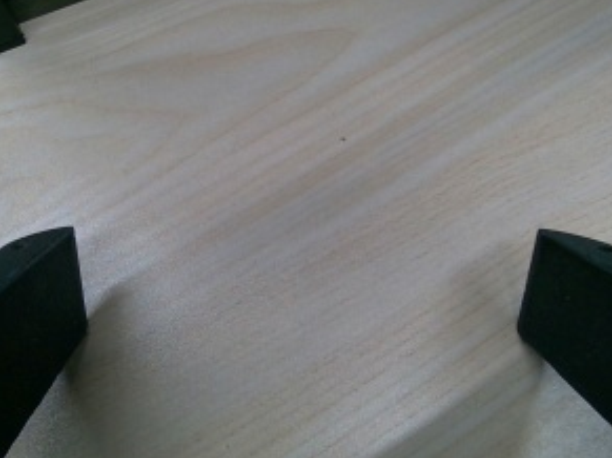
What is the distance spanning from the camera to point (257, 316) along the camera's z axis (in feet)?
0.51

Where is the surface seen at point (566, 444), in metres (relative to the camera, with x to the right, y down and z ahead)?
(0.078, 0.065, 0.147)

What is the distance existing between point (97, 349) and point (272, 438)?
6.3 centimetres

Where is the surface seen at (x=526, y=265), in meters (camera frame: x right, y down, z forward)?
(0.079, 0.013, 0.172)

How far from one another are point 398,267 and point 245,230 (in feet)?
0.19

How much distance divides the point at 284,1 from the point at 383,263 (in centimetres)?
14.9

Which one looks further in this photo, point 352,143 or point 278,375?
point 352,143

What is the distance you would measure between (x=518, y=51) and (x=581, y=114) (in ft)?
0.14

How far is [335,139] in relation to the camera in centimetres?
19.2

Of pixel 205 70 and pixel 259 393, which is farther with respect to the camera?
pixel 205 70

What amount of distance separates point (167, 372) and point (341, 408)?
5.6cm

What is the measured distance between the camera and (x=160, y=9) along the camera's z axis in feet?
0.73

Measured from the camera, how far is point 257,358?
149 millimetres

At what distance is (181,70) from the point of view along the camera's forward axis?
8.03 inches

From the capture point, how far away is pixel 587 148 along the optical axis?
199 millimetres

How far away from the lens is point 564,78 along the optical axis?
0.712ft

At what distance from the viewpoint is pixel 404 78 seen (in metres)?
0.21

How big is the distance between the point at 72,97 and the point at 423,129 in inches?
6.05

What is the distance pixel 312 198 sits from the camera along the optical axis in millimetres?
178

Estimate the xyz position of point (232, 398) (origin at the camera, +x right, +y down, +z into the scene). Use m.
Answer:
(-0.023, 0.053, 0.142)
